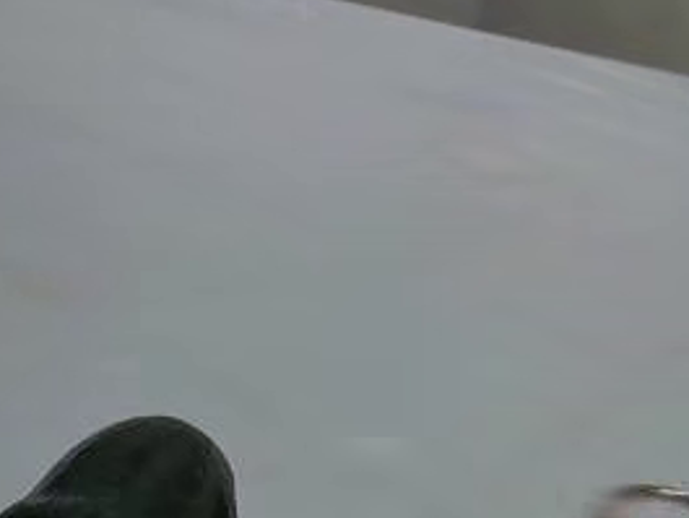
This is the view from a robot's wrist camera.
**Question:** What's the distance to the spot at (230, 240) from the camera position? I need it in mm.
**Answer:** 384 mm

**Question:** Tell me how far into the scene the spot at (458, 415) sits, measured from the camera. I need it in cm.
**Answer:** 29.9 cm

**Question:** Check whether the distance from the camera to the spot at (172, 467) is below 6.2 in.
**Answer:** Yes

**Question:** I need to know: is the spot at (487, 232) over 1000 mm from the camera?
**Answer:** No

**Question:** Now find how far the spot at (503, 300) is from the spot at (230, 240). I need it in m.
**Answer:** 0.100 m

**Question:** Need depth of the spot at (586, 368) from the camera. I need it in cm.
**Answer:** 34.5 cm

